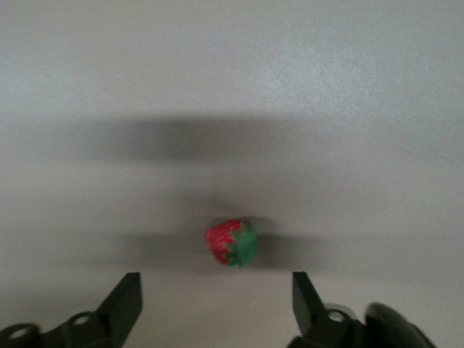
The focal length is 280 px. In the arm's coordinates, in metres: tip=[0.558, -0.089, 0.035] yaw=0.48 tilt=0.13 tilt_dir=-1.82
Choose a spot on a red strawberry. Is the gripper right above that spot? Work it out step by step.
Red strawberry: at (233, 243)
Going straight down, the gripper lands at: (221, 254)
Offset right in the image ≈ 0.009 m
Offset up in the image ≈ 0.008 m
Image right, in the arm's axes = (cos(yaw), sin(yaw)) = (cos(0.48), sin(0.48)) = (0.887, 0.462)
Image up, in the arm's axes = (-sin(yaw), cos(yaw)) = (-0.462, 0.887)
Move = offset right * image right + offset up * image up = 0.009 * (0.887, 0.462) + 0.008 * (-0.462, 0.887) = (0.004, 0.011) m
Goal = tip + move = (0.558, -0.089) + (0.004, 0.011) = (0.562, -0.078) m
Distance to move = sqrt(0.004^2 + 0.011^2) = 0.012 m
Lined up (within 0.02 m)? 0.012 < 0.02, so yes
